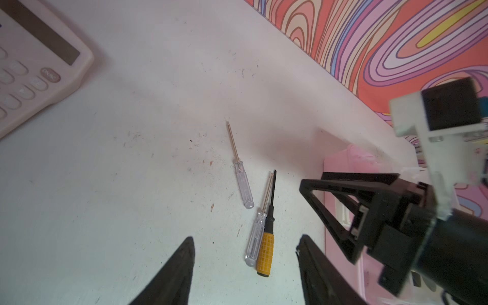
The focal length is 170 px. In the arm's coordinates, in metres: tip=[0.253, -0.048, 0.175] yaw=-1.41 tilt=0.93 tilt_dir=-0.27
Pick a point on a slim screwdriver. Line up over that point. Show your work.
Slim screwdriver: at (258, 227)
Going straight down, the gripper lands at: (182, 229)
Error right in the picture ≈ 0.115 m
Error up in the picture ≈ 0.000 m
Picture right, in the arm's axes = (cos(yaw), sin(yaw)) = (cos(-1.41), sin(-1.41)) = (0.160, -0.987)
Picture up, in the arm's axes = (-sin(yaw), cos(yaw)) = (0.987, 0.160)
Move = error right · picture right + error up · picture up = 0.115 · (0.160, -0.987) + 0.000 · (0.987, 0.160) = (0.018, -0.114) m
Target = tip + move = (0.253, -0.048) + (0.018, -0.114) = (0.271, -0.162) m
Length of the move = √(0.018² + (-0.114)²) = 0.115 m
Lined up before the move (within 0.02 m)? 0.115 ≥ 0.02, so no
